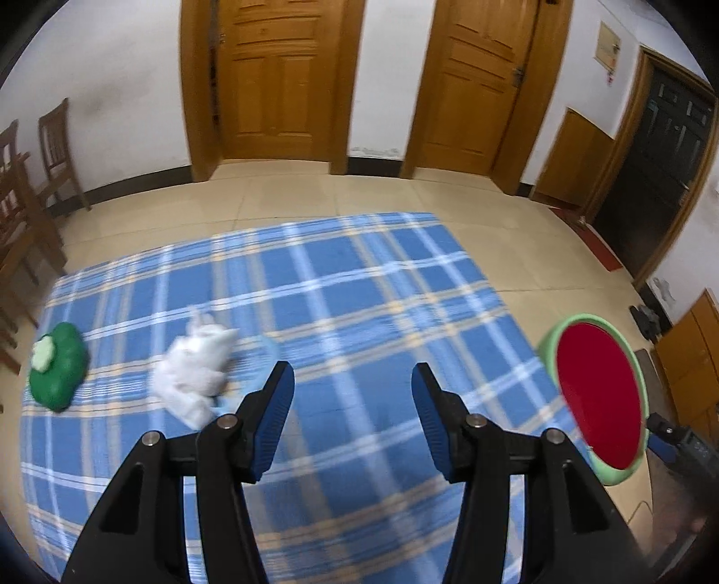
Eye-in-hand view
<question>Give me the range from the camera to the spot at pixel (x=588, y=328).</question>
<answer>It's about 1.0 ft away.</answer>
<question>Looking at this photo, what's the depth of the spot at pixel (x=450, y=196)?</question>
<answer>Approximately 5.2 ft.</answer>
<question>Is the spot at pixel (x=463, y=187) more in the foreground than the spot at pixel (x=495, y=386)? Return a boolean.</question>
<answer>False</answer>
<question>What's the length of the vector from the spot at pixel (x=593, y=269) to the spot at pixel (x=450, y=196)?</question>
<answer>Around 3.8 ft, point to point.</answer>
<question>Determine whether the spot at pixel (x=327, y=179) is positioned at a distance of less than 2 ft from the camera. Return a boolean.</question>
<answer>False</answer>
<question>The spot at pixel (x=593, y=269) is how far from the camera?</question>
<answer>4.5 ft from the camera.</answer>
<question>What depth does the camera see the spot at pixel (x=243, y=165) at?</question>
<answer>Its depth is about 5.3 ft.</answer>
